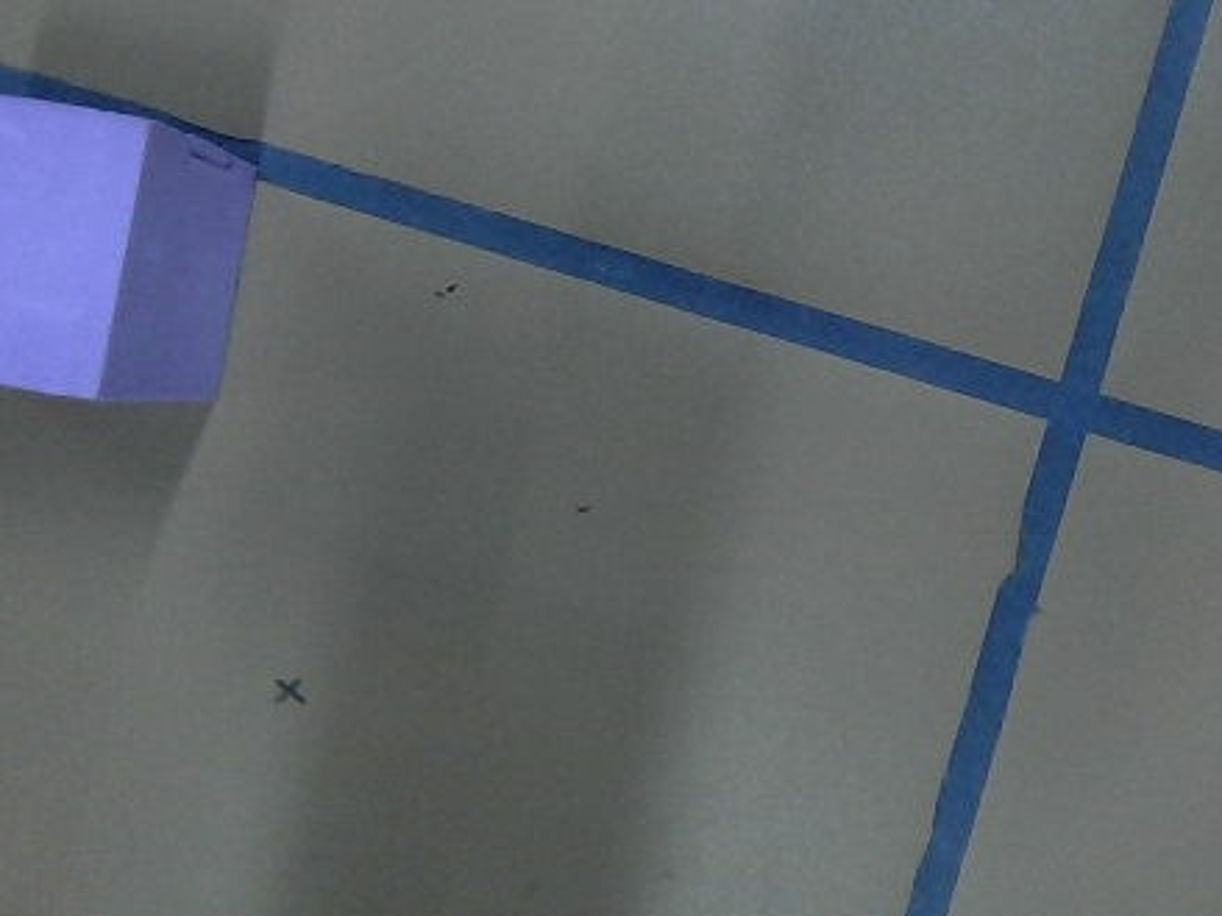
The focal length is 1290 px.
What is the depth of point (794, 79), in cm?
33.2
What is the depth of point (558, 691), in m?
0.321
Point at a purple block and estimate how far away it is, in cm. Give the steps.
Location: (51, 249)
Edge pixels: (19, 385), (67, 108)
Size in pixels = sqrt((67 - 19)^2 + (385 - 108)^2) = 281 px
Physical size ≈ 5.9 cm
Distance = focal length * physical size / size in pixels = 1290 * 5.9 / 281 = 27.1 cm
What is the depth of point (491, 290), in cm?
32.8
